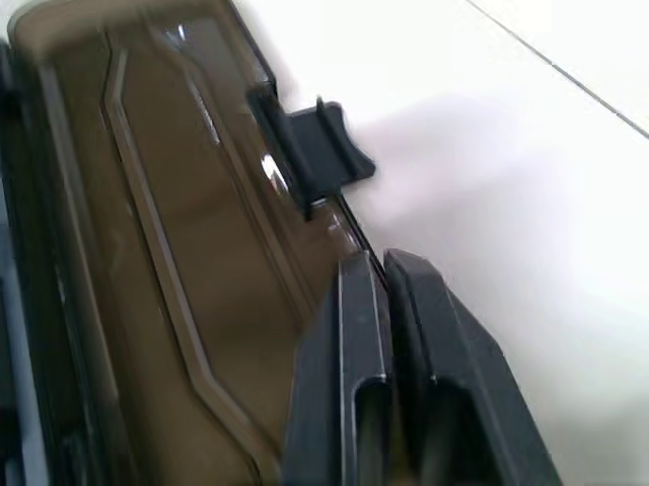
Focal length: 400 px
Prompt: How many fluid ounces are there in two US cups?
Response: There are 16 US fluid ounces in two US cups.

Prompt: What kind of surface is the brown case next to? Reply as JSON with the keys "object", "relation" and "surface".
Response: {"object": "brown case", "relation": "next to", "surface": "white surface"}

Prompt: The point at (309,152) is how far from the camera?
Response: approximately 11.4 centimetres

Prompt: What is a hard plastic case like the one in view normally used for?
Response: Storing and carrying things

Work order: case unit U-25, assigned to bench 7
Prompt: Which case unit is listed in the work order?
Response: U-25

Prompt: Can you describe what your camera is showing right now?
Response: My dark gripper fingers are in front of a glossy brown case with raised ridges and a black clip-like part on its edge, beside a white surface.

